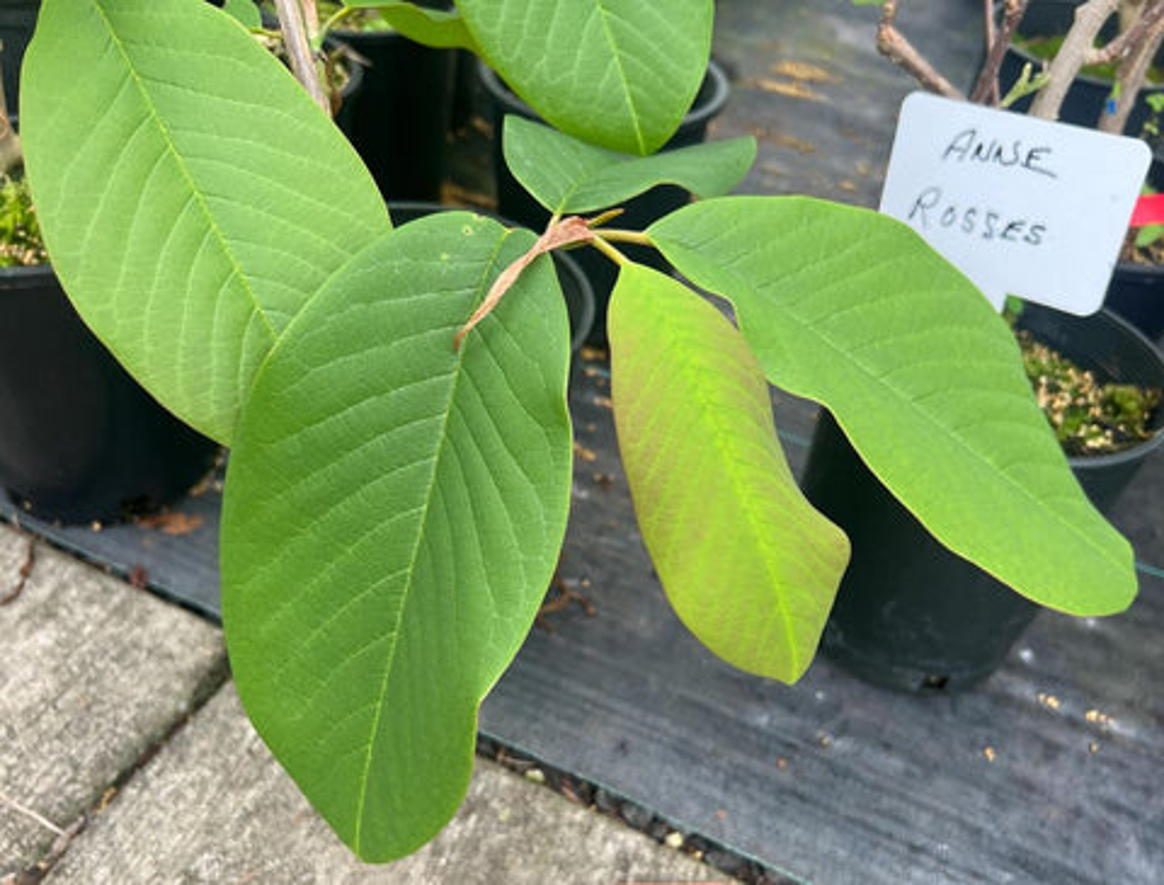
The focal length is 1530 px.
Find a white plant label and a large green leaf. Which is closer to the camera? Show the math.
White plant label: pixel (1014, 197), depth ≈ 57.3 cm
Large green leaf: pixel (398, 524), depth ≈ 43.3 cm
Depths: 43.3 < 57.3
Closer to the camera: large green leaf
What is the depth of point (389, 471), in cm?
43.3
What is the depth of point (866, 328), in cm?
45.3
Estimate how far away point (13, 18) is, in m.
0.799
